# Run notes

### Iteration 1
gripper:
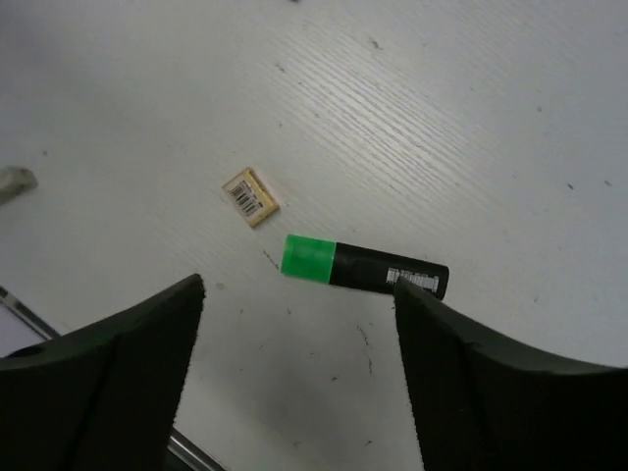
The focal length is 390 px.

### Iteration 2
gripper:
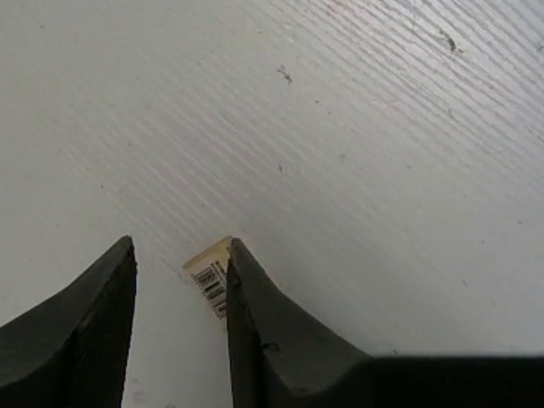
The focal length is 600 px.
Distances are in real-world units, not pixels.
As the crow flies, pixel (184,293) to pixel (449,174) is 12 centimeters.
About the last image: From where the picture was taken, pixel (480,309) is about 24 centimeters away.
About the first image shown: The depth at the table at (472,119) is 24 centimeters.
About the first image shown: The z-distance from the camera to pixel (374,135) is 25 centimeters.
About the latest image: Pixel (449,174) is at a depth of 23 centimeters.
